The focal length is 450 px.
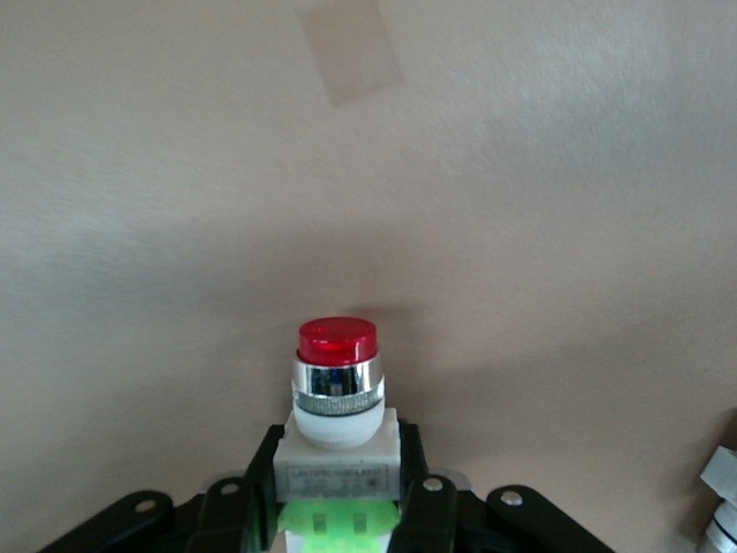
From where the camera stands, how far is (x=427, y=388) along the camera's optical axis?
0.16 meters

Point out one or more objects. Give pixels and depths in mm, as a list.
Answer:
- red button (337, 398): 129 mm

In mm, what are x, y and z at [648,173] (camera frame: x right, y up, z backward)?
(90, 35, -143)

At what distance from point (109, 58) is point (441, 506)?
0.16 meters

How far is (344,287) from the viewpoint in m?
0.15

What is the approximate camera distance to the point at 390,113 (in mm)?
140

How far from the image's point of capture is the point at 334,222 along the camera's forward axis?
147mm

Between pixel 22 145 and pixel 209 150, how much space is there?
6.1cm

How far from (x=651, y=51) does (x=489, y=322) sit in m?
0.10

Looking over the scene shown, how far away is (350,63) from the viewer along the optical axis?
0.14 m

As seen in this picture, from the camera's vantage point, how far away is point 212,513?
104 millimetres

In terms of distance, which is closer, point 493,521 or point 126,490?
point 493,521

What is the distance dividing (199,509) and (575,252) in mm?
137

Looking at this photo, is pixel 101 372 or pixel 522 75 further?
pixel 101 372

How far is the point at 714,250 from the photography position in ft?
0.49

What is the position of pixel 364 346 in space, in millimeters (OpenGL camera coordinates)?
(-2, -19, -131)

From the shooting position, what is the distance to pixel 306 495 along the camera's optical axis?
13.2cm

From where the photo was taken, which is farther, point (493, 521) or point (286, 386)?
point (286, 386)
